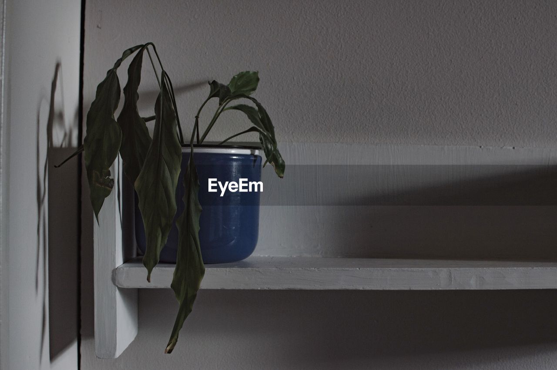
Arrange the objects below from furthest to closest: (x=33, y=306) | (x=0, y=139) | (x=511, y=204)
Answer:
1. (x=511, y=204)
2. (x=33, y=306)
3. (x=0, y=139)

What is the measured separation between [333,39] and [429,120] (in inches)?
8.5

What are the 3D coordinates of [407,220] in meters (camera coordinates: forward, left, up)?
(0.74, -0.22, -0.06)

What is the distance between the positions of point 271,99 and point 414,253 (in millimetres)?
351

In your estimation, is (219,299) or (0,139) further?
(219,299)

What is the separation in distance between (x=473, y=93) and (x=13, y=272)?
2.42 ft

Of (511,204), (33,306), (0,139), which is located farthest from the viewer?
(511,204)

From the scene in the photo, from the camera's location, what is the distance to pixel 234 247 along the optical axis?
2.01 feet

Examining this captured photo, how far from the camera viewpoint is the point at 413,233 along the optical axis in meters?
0.73

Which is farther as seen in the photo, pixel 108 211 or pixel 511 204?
pixel 511 204

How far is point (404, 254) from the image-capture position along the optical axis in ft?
2.39

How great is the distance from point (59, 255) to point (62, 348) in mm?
142

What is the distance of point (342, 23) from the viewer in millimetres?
760

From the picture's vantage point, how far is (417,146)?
2.40 feet

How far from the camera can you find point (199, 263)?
50cm

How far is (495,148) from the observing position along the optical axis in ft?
2.43

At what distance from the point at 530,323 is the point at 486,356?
9cm

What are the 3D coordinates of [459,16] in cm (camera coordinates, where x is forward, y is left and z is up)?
(77, -31, 29)

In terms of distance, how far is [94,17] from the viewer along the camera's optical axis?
29.4 inches

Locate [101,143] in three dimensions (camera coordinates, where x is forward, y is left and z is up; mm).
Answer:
(520, 208, 49)

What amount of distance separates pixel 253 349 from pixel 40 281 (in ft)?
1.16

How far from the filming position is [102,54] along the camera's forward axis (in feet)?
2.44

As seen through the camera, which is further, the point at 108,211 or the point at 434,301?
the point at 434,301
